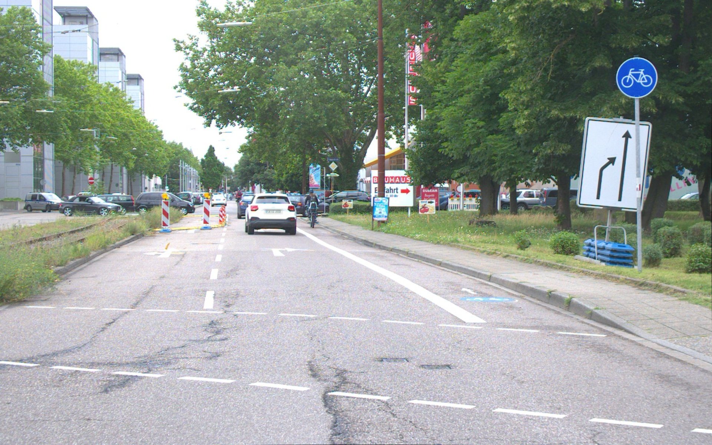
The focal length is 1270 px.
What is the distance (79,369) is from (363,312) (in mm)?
5097

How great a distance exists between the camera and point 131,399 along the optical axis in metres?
8.81

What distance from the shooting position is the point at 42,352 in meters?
11.4

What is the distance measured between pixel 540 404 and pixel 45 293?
35.7ft

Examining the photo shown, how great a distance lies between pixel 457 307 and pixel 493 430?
761 centimetres

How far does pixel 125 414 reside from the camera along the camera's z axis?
8.40 metres

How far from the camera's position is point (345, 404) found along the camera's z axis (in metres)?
8.84

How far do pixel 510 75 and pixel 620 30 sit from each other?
8073mm

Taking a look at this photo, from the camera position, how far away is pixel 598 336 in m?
13.0

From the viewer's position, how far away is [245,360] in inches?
423

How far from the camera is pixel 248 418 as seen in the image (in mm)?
8207

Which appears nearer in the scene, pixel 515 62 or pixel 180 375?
pixel 180 375

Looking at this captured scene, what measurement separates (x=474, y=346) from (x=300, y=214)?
112ft

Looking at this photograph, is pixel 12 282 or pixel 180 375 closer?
pixel 180 375

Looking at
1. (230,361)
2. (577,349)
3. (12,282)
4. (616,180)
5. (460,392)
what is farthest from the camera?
(616,180)

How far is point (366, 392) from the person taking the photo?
9308 millimetres

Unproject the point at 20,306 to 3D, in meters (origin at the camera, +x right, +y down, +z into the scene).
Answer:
(-4.30, 1.13, 16.40)

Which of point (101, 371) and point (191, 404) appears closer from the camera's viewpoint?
point (191, 404)

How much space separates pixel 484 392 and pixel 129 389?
8.57 ft

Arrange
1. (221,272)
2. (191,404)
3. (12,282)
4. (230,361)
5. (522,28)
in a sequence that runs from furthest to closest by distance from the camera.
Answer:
(522,28), (221,272), (12,282), (230,361), (191,404)

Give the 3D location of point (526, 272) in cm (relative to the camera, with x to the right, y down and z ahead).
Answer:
(274, 85, 2019)

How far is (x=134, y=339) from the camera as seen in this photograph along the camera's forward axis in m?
12.5

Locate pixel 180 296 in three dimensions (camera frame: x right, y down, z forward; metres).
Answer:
(-2.32, 1.05, 17.02)
